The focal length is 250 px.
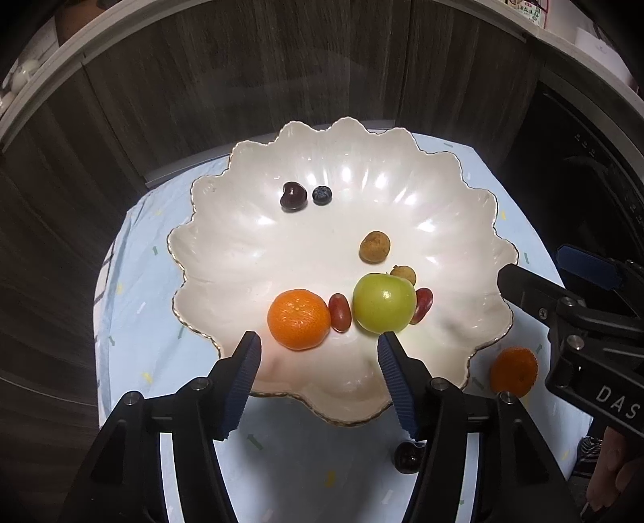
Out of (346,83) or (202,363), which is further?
(346,83)

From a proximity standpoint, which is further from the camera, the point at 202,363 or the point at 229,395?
the point at 202,363

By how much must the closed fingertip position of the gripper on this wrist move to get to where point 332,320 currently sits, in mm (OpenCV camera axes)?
(11, 2, 62)

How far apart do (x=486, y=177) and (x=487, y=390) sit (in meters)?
0.288

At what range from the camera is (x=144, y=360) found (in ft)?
0.607

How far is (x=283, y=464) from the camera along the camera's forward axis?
148mm

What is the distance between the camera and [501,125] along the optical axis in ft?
1.562

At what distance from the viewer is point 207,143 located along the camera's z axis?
1.362ft

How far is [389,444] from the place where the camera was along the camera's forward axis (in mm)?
155

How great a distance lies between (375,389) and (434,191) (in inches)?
8.05

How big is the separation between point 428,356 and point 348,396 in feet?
0.229

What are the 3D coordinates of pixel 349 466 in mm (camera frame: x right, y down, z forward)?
(23, 148, 148)

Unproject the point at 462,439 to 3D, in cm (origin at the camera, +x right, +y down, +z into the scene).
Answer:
(3.9, 4.5, 4.7)

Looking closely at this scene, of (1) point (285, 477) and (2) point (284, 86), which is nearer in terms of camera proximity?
(1) point (285, 477)

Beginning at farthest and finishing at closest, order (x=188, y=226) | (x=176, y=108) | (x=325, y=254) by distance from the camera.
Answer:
1. (x=176, y=108)
2. (x=325, y=254)
3. (x=188, y=226)

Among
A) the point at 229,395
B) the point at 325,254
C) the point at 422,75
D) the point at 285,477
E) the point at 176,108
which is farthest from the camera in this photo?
the point at 422,75

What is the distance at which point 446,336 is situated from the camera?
0.558 feet

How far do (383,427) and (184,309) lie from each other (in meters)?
0.170

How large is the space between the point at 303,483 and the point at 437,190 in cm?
30.0

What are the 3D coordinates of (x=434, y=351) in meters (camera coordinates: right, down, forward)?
(0.086, 0.058, 0.165)

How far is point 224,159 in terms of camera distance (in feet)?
1.066

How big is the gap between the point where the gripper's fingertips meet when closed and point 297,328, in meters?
0.039

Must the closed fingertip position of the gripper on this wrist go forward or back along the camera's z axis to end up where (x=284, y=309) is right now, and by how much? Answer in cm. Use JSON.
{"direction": "forward", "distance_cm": 3.9}

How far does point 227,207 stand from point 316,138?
0.125 m

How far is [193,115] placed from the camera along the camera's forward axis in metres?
0.351

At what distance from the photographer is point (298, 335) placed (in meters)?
0.168

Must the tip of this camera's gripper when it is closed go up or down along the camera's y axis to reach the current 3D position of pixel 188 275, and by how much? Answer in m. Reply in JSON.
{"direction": "up", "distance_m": 0.033}
